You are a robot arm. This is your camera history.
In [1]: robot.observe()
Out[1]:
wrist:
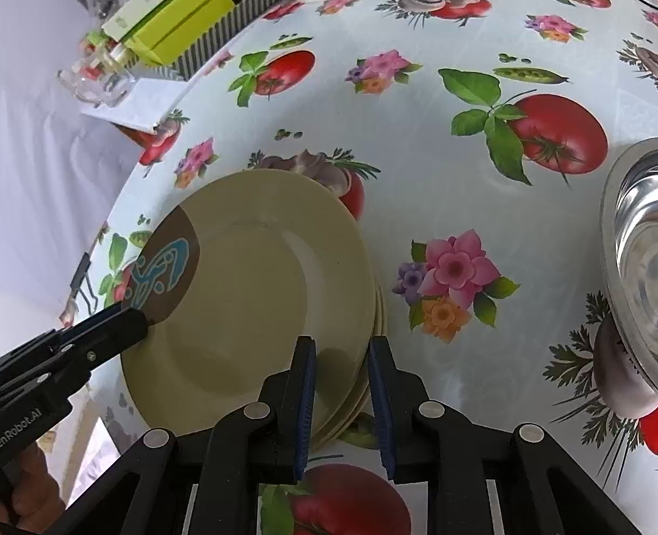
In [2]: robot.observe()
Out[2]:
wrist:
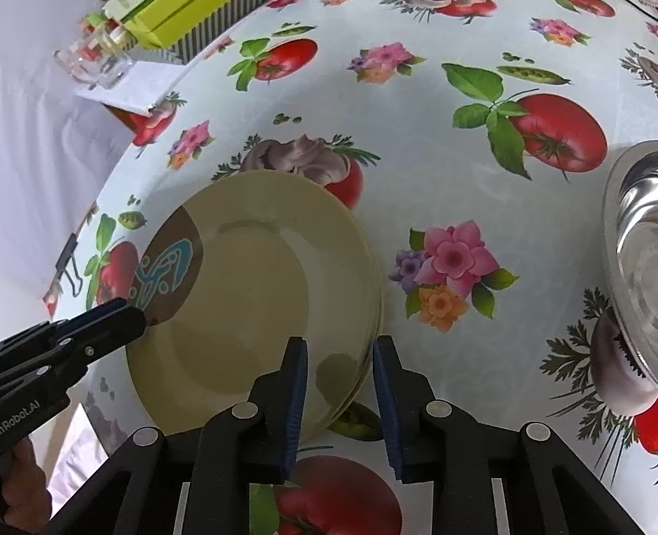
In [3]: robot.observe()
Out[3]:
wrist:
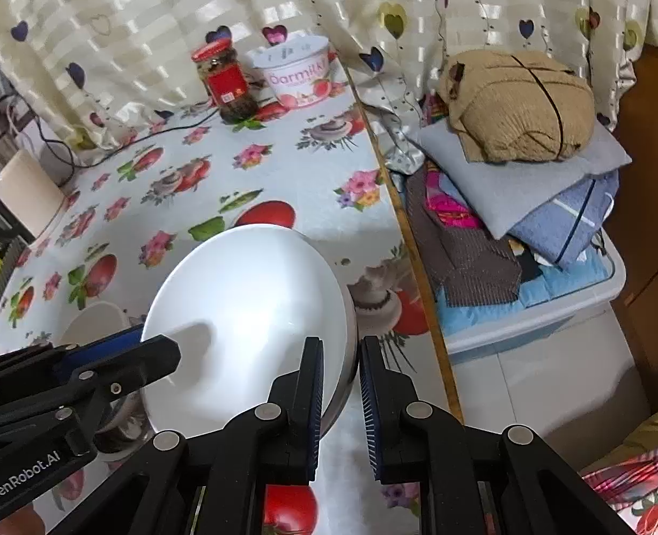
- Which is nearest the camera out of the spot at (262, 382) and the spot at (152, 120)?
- The spot at (262, 382)
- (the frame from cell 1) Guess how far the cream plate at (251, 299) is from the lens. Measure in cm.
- Roughly 15.9 cm
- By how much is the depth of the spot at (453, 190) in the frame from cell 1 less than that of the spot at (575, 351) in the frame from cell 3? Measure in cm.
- 57.8 cm
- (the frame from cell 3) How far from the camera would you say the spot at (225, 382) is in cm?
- Roughly 16.1 cm
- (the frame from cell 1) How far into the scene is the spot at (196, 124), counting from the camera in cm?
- Roughly 30.5 cm
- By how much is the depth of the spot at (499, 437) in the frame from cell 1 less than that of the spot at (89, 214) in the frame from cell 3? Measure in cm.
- 40.1 cm
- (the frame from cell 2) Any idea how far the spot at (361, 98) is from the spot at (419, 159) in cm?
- Roughly 7.4 cm
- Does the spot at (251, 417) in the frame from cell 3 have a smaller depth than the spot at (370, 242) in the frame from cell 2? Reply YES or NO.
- YES
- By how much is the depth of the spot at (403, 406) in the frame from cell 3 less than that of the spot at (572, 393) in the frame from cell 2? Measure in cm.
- 3.1 cm
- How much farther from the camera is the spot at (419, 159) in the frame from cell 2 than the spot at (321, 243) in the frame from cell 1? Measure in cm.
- 3.3 cm
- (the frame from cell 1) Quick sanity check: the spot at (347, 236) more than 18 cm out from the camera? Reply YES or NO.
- NO
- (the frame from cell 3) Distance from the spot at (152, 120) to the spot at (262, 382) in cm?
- Roughly 66.3 cm
